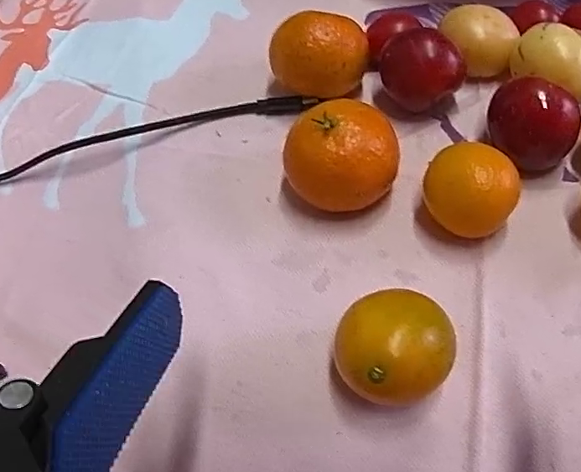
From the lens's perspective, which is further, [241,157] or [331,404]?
[241,157]

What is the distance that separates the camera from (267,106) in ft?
0.788

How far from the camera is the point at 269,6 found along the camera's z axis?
293 millimetres

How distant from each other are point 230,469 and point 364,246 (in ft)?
0.321

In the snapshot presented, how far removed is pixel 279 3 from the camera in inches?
11.57

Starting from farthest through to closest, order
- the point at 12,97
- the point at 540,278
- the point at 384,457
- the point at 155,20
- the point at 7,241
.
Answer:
the point at 155,20
the point at 12,97
the point at 7,241
the point at 540,278
the point at 384,457

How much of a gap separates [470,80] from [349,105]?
8.9 cm

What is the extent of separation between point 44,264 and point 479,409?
18.2 cm

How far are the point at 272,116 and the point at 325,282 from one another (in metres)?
0.091

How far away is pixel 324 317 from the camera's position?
185 mm

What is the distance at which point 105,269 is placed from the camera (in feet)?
0.676

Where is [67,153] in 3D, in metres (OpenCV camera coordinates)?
(-0.114, -0.036, 0.243)

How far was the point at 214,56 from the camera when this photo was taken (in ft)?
0.886

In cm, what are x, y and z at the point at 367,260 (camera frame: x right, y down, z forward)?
(2.9, 0.9, 19.6)

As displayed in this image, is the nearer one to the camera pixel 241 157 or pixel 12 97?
pixel 241 157

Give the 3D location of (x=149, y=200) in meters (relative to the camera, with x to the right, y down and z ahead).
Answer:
(-0.062, -0.014, 0.222)

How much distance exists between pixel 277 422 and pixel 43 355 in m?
0.097

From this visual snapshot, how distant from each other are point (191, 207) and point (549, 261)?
0.148 metres

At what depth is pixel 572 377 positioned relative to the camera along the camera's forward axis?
0.157 meters

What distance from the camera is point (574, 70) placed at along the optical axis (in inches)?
7.66

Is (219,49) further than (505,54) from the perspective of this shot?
Yes

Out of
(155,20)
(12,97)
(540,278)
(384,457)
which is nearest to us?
(384,457)

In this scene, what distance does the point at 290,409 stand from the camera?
0.168 m
